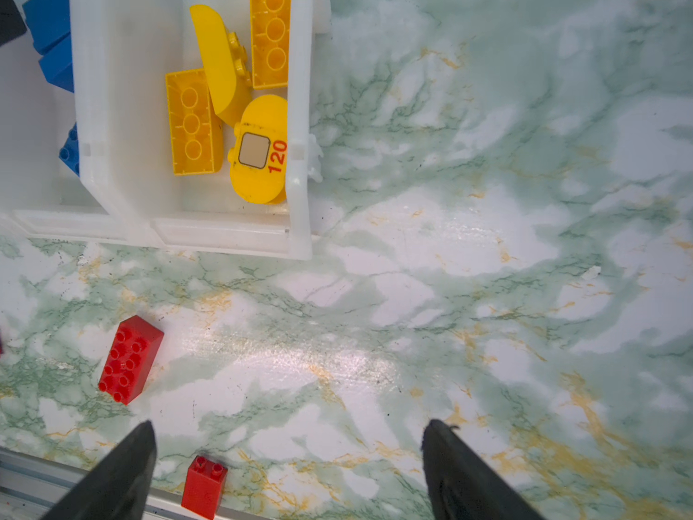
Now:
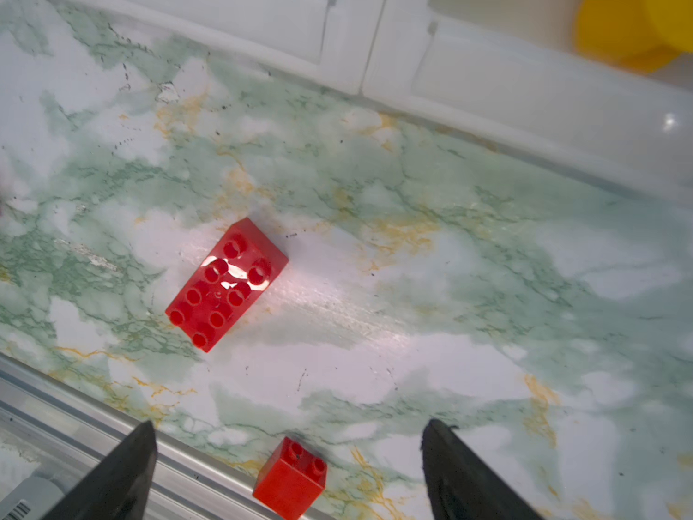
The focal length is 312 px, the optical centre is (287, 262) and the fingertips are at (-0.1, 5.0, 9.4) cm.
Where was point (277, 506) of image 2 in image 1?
[199, 512]
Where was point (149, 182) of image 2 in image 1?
[82, 310]
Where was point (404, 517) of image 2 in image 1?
[287, 495]
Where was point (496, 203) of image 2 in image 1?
[252, 272]
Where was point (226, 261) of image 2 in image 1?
[120, 343]
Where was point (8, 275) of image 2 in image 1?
[12, 391]
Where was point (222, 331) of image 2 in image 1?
[131, 388]
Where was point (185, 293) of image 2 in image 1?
[104, 369]
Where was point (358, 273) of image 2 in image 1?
[201, 330]
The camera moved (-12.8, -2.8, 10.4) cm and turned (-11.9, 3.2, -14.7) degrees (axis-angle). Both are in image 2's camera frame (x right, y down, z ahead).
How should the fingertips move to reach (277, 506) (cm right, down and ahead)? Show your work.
Match in image 1: (199, 512)
Lens distortion: small
With the camera's turn undone = (199, 512) rotated by (11.9, -3.2, 14.7) degrees = (145, 396)
Disparity in x = 145 − 277 = -132 px
Pixels from centre = 145 − 287 = -142 px
Depth = (focal length × move right − pixels from centre × move ahead) / disparity = (312 × (-12.8) − (-142) × 10.4) / (-132) = (-3993.6 − (-1476.8)) / (-132) = -2516.8 / (-132) = 19.1 cm
Right of the camera ≈ -0.7 cm
Down from the camera ≈ 14.2 cm
From the fingertips = (right, down, depth) − fingertips = (-0.7, 14.2, 19.1) − (-0.1, 5.0, 9.4) = (-0.6, 9.2, 9.7) cm
Between the fingers? no
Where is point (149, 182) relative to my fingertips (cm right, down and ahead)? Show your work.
Match in image 1: (82, 310)
Lens distortion: small
With the camera's turn undone = (82, 310) rotated by (11.9, -3.2, 14.7) degrees = (57, 188)
Disparity in x = 57 − 149 = -92 px
Pixels from centre = 57 − 287 = -230 px
Depth = (focal length × move right − pixels from centre × move ahead) / disparity = (312 × (-12.8) − (-230) × 10.4) / (-92) = (-3993.6 − (-2392)) / (-92) = -1601.6 / (-92) = 17.4 cm
Right of the camera ≈ -7.8 cm
Down from the camera ≈ -4.2 cm
From the fingertips = (right, down, depth) − fingertips = (-7.8, -4.2, 17.4) − (-0.1, 5.0, 9.4) = (-7.7, -9.2, 8.0) cm
Between the fingers? no
